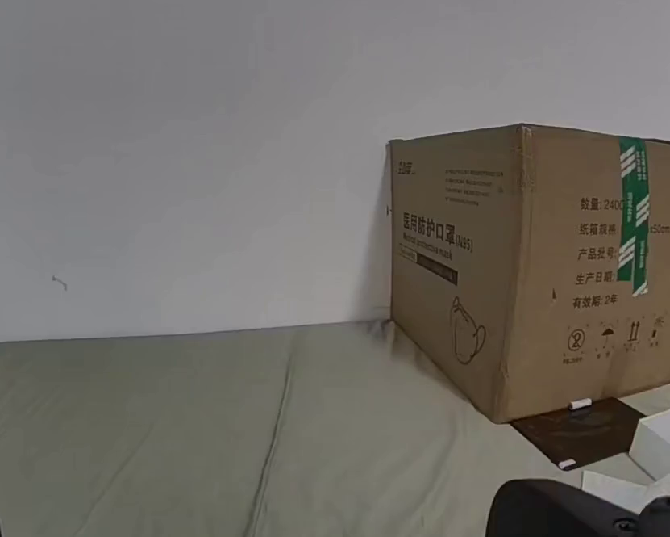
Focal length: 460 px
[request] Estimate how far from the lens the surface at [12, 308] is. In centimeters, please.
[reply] The surface at [12, 308] sits about 105.8 cm away.
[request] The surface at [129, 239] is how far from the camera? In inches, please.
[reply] Roughly 43.8 in.
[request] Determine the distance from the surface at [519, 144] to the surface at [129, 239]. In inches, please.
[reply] That's roughly 37.2 in.
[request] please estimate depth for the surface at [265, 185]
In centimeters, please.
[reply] Depth: 117.5 cm.
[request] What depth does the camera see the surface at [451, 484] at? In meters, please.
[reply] Somewhere near 0.595 m.
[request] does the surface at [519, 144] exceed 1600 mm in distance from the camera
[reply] No.
